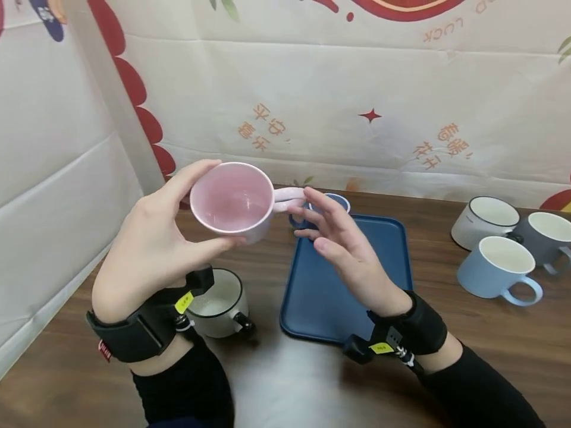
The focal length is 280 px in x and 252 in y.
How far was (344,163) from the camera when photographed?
65.2 centimetres

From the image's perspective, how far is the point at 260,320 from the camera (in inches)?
18.24

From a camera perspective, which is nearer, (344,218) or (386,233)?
(344,218)

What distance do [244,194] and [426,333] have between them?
0.249m

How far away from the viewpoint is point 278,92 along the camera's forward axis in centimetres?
53.8

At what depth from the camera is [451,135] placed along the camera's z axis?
0.550 metres

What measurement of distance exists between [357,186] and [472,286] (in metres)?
0.338

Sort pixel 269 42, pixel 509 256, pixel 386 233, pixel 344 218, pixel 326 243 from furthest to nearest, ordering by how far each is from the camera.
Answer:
pixel 386 233 → pixel 269 42 → pixel 509 256 → pixel 344 218 → pixel 326 243

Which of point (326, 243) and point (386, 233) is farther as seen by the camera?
point (386, 233)

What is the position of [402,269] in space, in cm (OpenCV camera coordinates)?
(21.6, 11.4, 51.4)

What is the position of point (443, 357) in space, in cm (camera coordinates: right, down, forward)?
(16.3, 16.6, 28.6)

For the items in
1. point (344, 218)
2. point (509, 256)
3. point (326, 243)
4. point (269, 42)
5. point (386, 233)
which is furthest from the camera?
point (386, 233)

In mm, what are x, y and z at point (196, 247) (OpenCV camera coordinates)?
(-78, 33, 253)

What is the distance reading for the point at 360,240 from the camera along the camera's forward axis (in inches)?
11.16

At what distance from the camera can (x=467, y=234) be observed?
1.750ft

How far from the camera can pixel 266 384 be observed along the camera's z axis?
399 millimetres

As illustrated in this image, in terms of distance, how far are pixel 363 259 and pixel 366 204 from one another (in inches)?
15.99

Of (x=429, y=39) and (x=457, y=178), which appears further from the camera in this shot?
(x=457, y=178)

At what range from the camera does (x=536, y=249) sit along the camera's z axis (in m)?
0.487

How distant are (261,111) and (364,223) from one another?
33.1cm

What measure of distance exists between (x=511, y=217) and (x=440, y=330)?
35.7 cm

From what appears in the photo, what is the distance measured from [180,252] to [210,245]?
0.087 feet

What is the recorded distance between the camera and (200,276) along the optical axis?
0.950ft
